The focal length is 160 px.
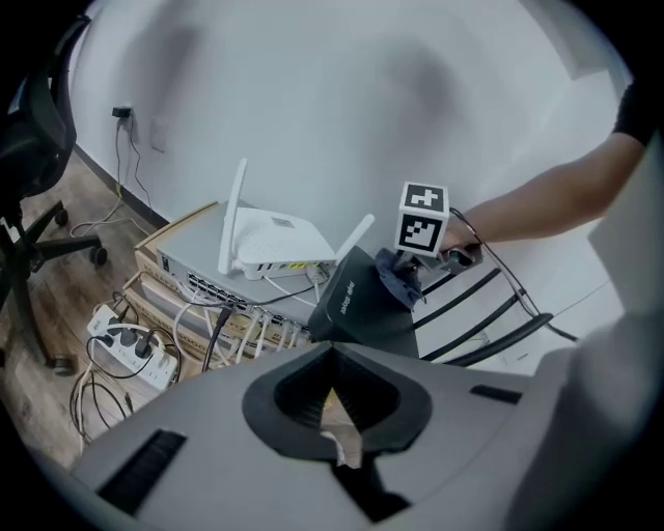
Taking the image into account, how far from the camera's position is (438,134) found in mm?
234

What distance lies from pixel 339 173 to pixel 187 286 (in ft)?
1.150

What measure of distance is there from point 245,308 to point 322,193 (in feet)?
0.960

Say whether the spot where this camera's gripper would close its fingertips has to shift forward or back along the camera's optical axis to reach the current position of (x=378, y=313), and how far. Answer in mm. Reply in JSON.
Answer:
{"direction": "forward", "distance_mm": 119}

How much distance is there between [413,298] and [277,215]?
1.013 feet

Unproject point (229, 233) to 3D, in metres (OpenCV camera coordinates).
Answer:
(-0.105, -0.032, 0.143)

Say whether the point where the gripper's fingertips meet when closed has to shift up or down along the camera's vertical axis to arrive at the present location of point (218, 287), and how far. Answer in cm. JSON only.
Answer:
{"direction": "up", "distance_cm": 2.6}

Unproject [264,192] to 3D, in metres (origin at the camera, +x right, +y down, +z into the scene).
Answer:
(-0.170, -0.183, 0.352)

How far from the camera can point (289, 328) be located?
197mm

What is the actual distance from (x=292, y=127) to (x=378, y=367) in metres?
0.406

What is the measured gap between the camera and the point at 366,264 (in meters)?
0.329

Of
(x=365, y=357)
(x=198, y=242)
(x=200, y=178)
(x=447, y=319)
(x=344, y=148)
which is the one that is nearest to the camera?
(x=365, y=357)

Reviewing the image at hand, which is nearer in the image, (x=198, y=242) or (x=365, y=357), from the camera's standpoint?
(x=365, y=357)

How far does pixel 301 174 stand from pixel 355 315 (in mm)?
318

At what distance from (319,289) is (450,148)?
407 millimetres

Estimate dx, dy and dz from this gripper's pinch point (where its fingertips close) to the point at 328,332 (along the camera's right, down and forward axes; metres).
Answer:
(-0.012, 0.021, 0.054)

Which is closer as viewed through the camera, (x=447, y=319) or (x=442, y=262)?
(x=442, y=262)

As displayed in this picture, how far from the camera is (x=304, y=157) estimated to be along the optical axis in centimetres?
30.0

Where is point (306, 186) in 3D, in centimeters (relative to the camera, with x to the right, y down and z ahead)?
(-6.0, -18.5, 34.0)

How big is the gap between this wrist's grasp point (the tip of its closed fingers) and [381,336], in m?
0.113

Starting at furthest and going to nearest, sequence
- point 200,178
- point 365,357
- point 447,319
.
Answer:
point 200,178, point 447,319, point 365,357

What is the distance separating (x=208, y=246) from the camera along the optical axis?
0.590 feet

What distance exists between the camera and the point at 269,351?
25.5cm

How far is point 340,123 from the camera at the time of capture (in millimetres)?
252

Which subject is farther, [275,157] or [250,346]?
[275,157]

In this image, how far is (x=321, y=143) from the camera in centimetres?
28.0

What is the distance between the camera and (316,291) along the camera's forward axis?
0.235m
